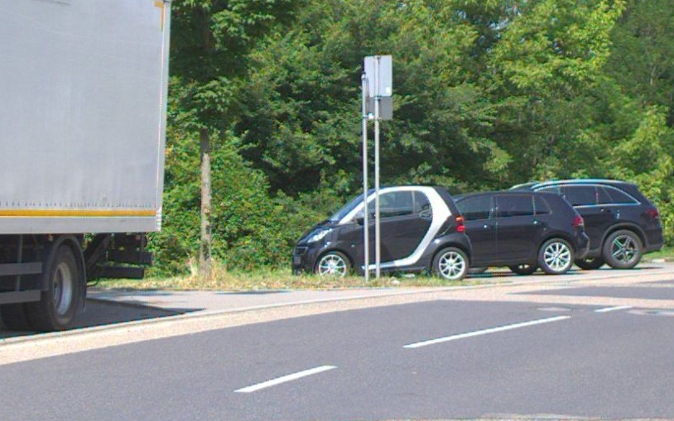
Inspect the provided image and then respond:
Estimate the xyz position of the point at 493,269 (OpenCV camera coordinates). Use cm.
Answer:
(246, 92, 4453)

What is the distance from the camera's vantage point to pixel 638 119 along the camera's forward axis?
3000 inches

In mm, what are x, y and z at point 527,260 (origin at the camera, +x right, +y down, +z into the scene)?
(3223, 831, 47883)

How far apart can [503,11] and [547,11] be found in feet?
9.81

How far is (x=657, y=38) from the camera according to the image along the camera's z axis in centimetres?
7889

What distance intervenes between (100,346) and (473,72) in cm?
4030

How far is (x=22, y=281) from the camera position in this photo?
27.1 metres

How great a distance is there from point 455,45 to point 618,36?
16.9 ft

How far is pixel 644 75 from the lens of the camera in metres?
77.7

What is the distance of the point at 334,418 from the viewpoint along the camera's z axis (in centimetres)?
1885

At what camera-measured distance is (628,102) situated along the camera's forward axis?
250 ft

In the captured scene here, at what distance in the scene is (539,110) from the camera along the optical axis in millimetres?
67830

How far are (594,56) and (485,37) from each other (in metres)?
3.54

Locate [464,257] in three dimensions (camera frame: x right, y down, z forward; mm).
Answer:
(1987, 728, 44465)

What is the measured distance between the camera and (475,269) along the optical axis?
4440 cm

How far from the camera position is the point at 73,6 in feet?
87.5

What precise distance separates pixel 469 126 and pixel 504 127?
3.34 metres
